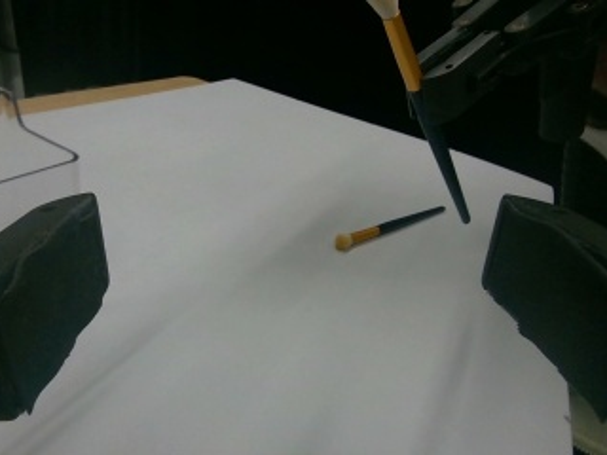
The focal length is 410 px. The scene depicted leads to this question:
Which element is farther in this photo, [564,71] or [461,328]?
[461,328]

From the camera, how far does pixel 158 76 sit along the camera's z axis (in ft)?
4.929

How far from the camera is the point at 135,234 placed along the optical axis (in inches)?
10.80

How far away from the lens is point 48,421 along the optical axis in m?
0.157

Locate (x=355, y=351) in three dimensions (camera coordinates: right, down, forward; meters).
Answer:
(0.028, 0.069, 0.231)

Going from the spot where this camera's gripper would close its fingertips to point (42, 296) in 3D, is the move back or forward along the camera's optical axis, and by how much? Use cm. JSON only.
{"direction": "back", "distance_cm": 5.1}

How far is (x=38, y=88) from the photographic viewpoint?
6.968 ft

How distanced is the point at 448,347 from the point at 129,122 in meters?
0.385

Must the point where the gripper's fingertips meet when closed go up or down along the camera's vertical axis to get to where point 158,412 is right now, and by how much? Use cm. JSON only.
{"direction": "down", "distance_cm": 7.8}

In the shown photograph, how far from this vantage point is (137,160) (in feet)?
1.205

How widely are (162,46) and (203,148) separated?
1255 millimetres

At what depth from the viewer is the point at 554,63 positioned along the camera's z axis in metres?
0.228

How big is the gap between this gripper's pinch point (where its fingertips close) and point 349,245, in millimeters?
212

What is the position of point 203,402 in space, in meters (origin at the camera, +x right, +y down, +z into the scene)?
(-0.045, 0.079, 0.182)

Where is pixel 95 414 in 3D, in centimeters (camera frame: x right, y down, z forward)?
(-8.7, 7.8, 16.5)

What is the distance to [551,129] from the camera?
26.4 cm

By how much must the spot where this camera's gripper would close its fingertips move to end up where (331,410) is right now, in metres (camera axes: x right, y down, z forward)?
(0.013, 0.084, 0.083)

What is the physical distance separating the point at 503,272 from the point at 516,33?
0.458 feet

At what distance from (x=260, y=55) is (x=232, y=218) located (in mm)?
1105

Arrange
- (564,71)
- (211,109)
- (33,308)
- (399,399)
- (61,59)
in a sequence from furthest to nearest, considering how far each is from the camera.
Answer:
(61,59) > (211,109) > (564,71) > (399,399) > (33,308)

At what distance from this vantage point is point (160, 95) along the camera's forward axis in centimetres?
53.9

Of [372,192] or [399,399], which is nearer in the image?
[399,399]

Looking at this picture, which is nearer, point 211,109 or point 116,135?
point 116,135

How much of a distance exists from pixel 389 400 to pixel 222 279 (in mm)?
118

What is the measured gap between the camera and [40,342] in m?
0.061

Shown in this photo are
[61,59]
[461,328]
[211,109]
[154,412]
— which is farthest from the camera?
[61,59]

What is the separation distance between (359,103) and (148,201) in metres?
0.932
